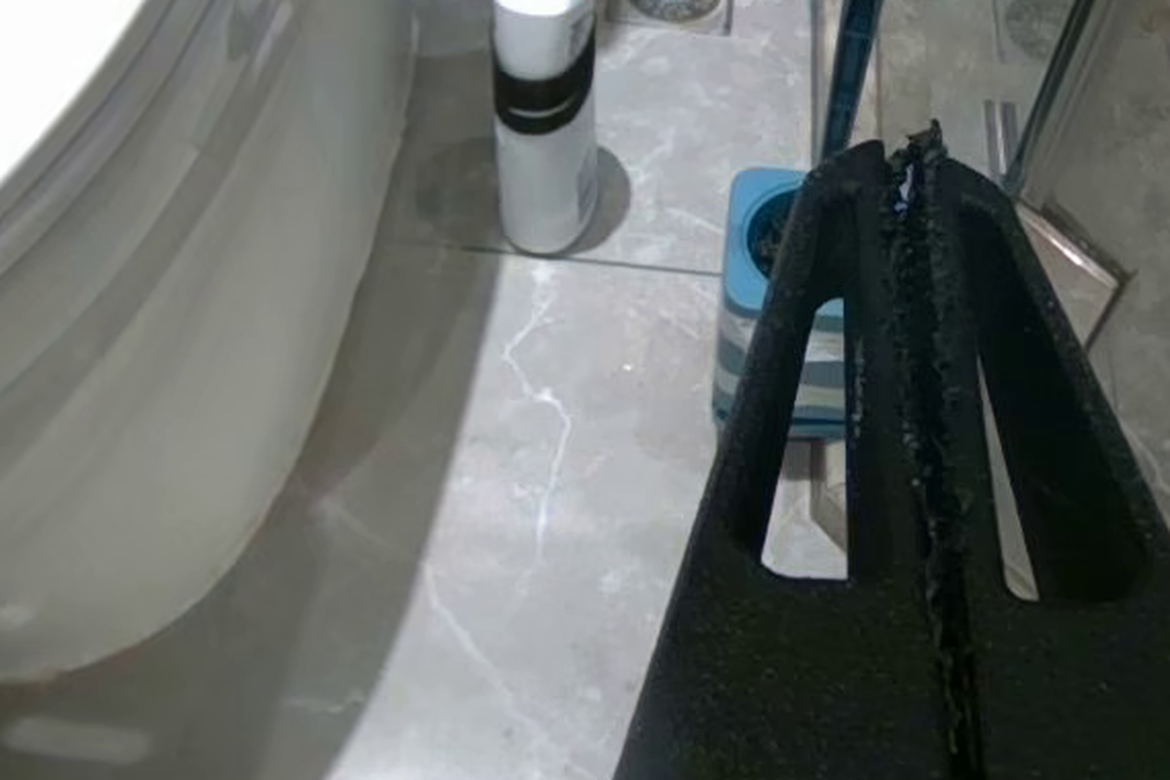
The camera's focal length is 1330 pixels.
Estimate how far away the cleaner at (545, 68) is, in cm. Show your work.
True span ≈ 6.3 cm
Endpoints: (491, 69), (594, 68)
Span in the image = √((594 - 491)² + (69 - 68)²) = 103 px
Depth = focal length · true span / span in the image = 1330 · 6.3 / 103 = 81.3 cm
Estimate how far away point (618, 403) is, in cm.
85.5
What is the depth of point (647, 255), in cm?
92.3
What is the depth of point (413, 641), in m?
0.752
